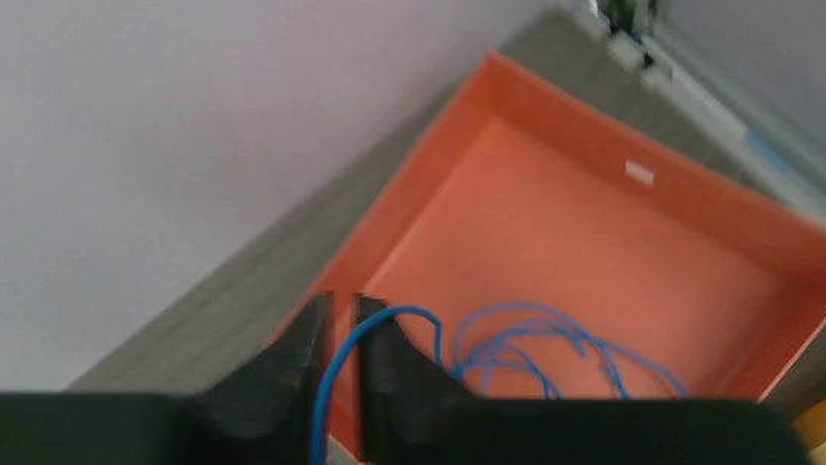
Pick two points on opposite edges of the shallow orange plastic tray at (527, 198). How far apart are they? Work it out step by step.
Physical size ~ 19.7 cm
Edges: (390, 184), (768, 388)
Size in pixels = sqrt((768 - 390)**2 + (388 - 184)**2) = 430 px
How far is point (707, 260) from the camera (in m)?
0.31
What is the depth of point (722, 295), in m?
0.30
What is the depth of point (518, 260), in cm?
34.3
